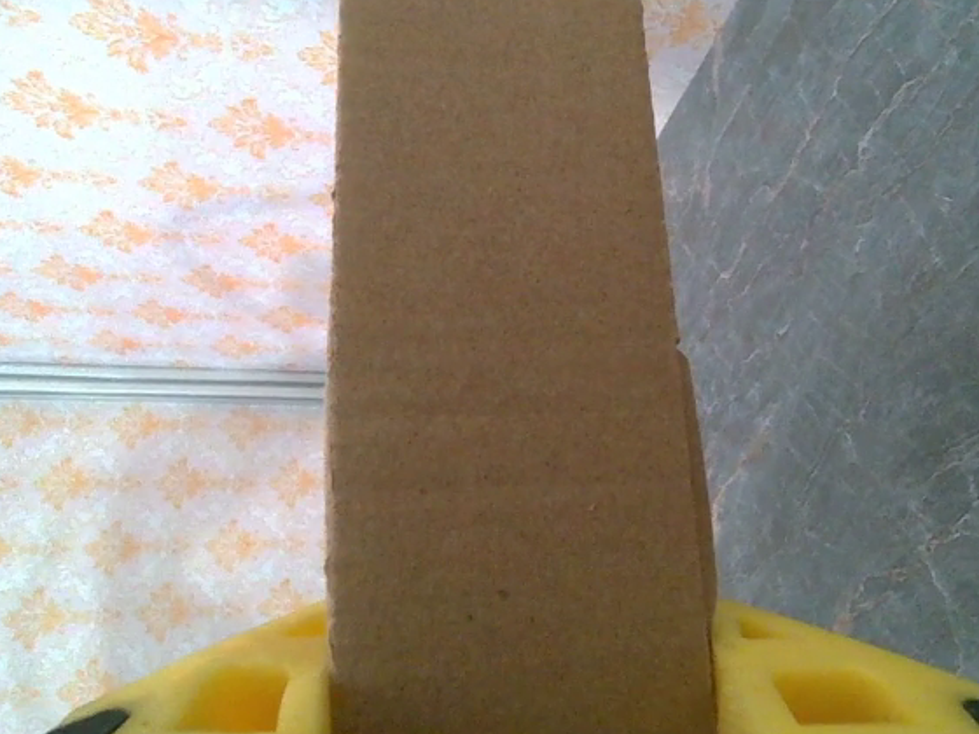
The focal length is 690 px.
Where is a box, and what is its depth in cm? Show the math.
Location: (523, 586)
Opposite edges: (329, 387), (686, 380)
Apparent size = √((686 − 329)² + (387 − 380)²) = 357 px
Physical size ≈ 4.0 cm
Depth = focal length × physical size ÷ apparent size = 690 × 4.0 ÷ 357 = 7.7 cm
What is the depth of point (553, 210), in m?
0.082
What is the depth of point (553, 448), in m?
0.075
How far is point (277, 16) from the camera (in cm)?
39.3
